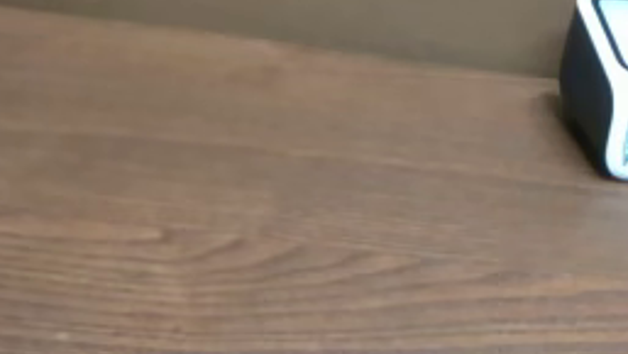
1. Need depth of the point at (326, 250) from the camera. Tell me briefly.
I'd estimate 40.2 cm.
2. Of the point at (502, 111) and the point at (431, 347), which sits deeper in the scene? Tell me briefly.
The point at (502, 111) lies farther out.
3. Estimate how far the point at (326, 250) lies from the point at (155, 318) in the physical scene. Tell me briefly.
approx 9.2 cm
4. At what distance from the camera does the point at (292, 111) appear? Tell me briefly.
About 52.4 cm from the camera.
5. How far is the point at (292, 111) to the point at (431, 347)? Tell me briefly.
Somewhere around 22.3 cm.
